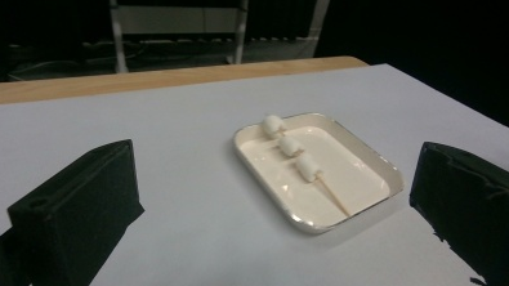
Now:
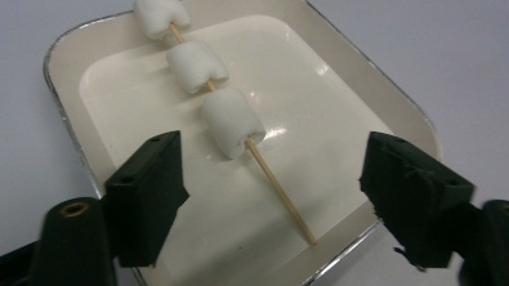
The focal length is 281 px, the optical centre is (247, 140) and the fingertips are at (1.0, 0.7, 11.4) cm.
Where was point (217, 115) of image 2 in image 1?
[304, 163]
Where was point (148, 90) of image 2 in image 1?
[267, 156]
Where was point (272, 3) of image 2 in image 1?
[318, 121]
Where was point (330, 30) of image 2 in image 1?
[347, 133]
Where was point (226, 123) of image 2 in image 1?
[308, 166]
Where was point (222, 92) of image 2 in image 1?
[304, 154]
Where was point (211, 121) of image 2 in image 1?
[301, 166]
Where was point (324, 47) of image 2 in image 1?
[344, 140]
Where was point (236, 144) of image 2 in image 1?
[312, 175]
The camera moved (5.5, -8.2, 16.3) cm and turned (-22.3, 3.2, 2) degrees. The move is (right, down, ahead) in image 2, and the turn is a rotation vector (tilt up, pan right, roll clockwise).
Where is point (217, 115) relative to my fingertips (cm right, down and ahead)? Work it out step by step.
Same point in image 1: (304, 163)
Lens distortion: small
Corrected for the turn = (304, 163) rotated by (22.3, -3.2, -2) degrees = (289, 49)
Parallax in x = 289 - 217 = 72 px
Pixels from centre = 289 - 247 = 42 px
Depth = (focal length · move right - pixels from centre · move ahead) / parallax = (281 · 5.5 - 42 · 16.3) / 72 = (1545.5 - 684.6) / 72 = 860.9 / 72 = 12.0 cm
Right of the camera = (x - centre x) · depth / focal length = (217 - 247) · 12.0 / 281 = -1.3 cm
Down from the camera = (y - centre y) · depth / focal length = (115 - 140) · 12.0 / 281 = -1.1 cm
Offset = (right, down, depth) - fingertips = (-1.3, -1.1, 12.0) - (1.0, 0.7, 11.4) = (-2.3, -1.8, 0.6) cm
Would closing now pinch that exact spot? maybe
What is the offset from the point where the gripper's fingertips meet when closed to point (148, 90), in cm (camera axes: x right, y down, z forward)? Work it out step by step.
Same point in image 1: (267, 156)
Lens distortion: small
Corrected for the turn = (267, 156) rotated by (22.3, -3.2, -2) degrees = (250, 43)
Parallax in x = 250 - 148 = 102 px
Pixels from centre = 250 - 247 = 3 px
Depth = (focal length · move right - pixels from centre · move ahead) / parallax = (281 · 5.5 - 3 · 16.3) / 102 = (1545.5 - 48.9) / 102 = 1496.6 / 102 = 14.7 cm
Right of the camera = (x - centre x) · depth / focal length = (148 - 247) · 14.7 / 281 = -5.2 cm
Down from the camera = (y - centre y) · depth / focal length = (90 - 140) · 14.7 / 281 = -2.6 cm
Offset = (right, down, depth) - fingertips = (-5.2, -2.6, 14.7) - (1.0, 0.7, 11.4) = (-6.2, -3.3, 3.3) cm
Would closing now pinch that exact spot? no
